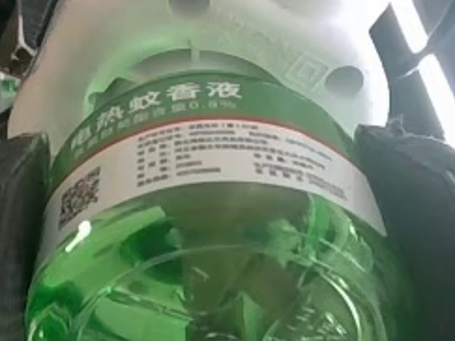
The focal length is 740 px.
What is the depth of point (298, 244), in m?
0.074
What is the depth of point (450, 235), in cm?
7.2
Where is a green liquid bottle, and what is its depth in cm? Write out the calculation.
Position in the image: (220, 287)
Edge pixels: (40, 257), (401, 283)
Size in the image = √((401 − 40)² + (283 − 257)²) = 362 px
Real size ≈ 3.8 cm
Depth = focal length × real size ÷ size in the image = 740 × 3.8 ÷ 362 = 7.8 cm
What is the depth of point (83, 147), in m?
0.087
